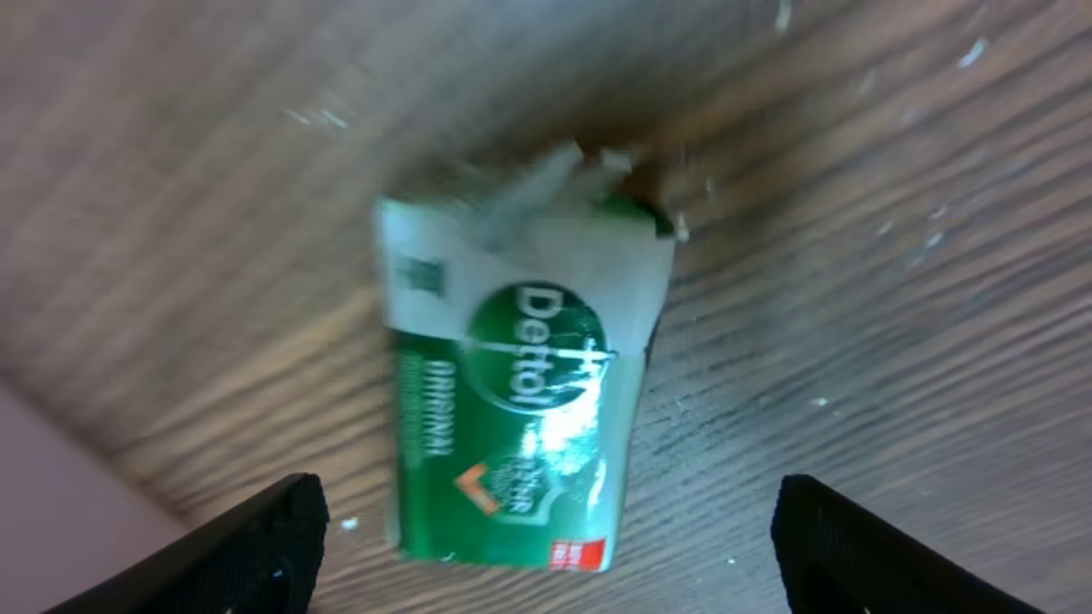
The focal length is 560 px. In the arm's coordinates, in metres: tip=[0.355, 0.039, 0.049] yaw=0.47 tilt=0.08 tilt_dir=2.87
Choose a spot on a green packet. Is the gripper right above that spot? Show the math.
Green packet: at (529, 256)
Spot straight below the gripper: (546, 438)
Error right in the picture ≈ -0.004 m
Error up in the picture ≈ 0.039 m
Picture right, in the arm's axes = (cos(yaw), sin(yaw)) = (cos(0.47), sin(0.47)) = (0.892, 0.453)
Picture up, in the arm's axes = (-sin(yaw), cos(yaw)) = (-0.453, 0.892)
Move = error right × picture right + error up × picture up = -0.004 × (0.892, 0.453) + 0.039 × (-0.453, 0.892) = (-0.021, 0.033) m
New position = tip + move = (0.355, 0.039) + (-0.021, 0.033) = (0.334, 0.072) m
Length of the move = √((-0.021)² + 0.033²) = 0.039 m
Lined up (within 0.02 m)? 0.039 ≥ 0.02, so no
